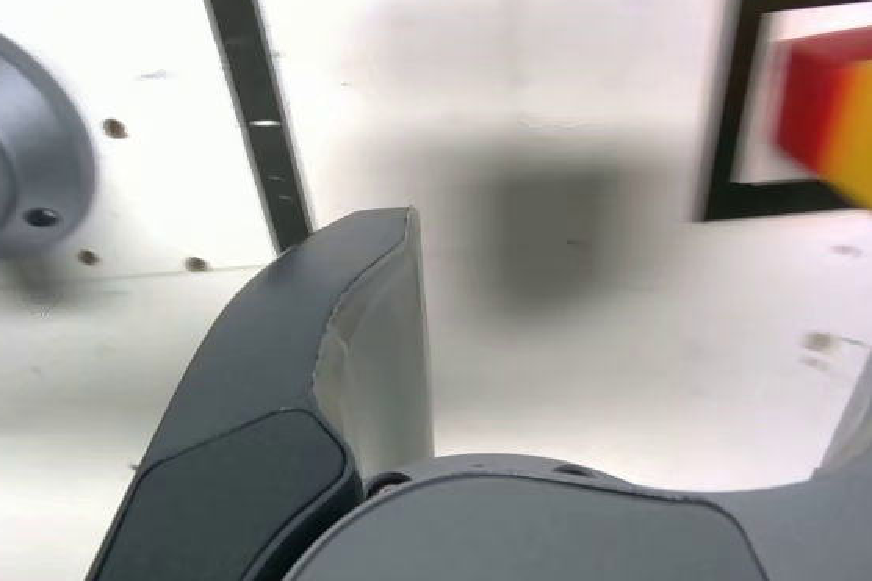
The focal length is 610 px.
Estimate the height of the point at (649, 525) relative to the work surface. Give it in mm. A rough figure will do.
208 millimeters
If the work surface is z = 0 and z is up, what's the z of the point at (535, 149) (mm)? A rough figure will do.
0 millimeters
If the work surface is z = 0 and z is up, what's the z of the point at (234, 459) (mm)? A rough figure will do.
195 millimeters
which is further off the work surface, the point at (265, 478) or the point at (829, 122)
The point at (265, 478)
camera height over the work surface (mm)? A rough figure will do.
241 millimeters
